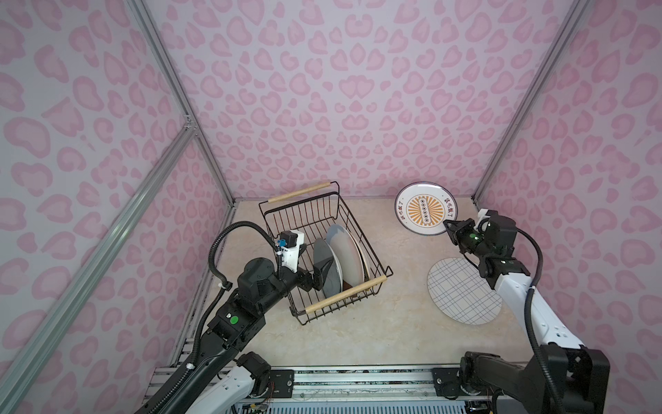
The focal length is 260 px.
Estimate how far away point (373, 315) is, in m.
0.88
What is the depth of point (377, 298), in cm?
91.5
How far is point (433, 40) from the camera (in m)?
0.79
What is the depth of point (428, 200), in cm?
86.7
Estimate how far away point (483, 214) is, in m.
0.76
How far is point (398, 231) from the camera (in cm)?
110.9
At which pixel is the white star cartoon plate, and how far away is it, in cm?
(365, 268), 78.4 cm
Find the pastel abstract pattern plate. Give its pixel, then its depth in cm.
(347, 249), 81.4 cm
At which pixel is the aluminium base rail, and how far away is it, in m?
(377, 383), 0.756 m
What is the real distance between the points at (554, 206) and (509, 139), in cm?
31.8
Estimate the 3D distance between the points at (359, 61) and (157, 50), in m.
0.60
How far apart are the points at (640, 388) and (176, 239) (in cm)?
134.2
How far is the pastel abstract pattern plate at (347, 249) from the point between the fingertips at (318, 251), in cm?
15.7
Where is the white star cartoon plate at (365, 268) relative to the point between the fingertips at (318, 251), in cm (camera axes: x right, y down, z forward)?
13.4, 6.4, 10.5
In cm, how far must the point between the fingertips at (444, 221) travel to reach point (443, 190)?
10.8
